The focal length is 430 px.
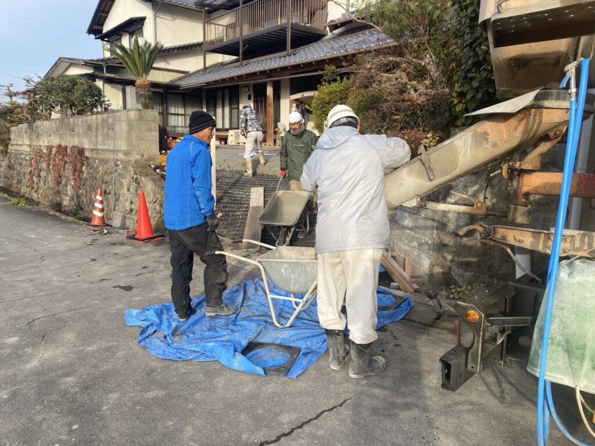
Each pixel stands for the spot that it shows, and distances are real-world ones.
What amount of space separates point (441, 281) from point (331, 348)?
7.98ft

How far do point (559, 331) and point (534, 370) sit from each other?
26 cm

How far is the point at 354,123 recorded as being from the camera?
3234mm

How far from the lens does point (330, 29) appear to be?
51.6 feet

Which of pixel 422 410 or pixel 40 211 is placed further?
pixel 40 211

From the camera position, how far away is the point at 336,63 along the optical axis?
12.5 m

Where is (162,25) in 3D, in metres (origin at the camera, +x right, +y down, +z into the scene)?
(-7.18, -10.55, 22.89)

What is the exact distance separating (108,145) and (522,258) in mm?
9763

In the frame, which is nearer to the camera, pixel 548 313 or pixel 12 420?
pixel 548 313

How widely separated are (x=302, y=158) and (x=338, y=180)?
13.5 ft

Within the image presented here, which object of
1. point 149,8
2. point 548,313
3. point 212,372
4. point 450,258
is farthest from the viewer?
point 149,8

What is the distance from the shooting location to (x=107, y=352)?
3.62 m

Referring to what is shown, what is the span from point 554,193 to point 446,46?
436 cm

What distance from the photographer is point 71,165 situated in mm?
12586

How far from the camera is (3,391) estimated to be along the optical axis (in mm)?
3023

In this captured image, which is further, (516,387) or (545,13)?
(516,387)

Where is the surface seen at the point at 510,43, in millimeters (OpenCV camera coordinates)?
(1181, -995, 2381)

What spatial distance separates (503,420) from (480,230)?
118cm

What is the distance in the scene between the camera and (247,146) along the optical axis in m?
9.78

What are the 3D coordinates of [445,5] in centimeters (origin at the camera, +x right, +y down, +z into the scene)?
(213, -313, 618)

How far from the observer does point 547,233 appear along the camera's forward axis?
2.38 metres

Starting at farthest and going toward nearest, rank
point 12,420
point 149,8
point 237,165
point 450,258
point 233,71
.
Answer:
1. point 149,8
2. point 233,71
3. point 237,165
4. point 450,258
5. point 12,420

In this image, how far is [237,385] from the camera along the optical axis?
3102 millimetres
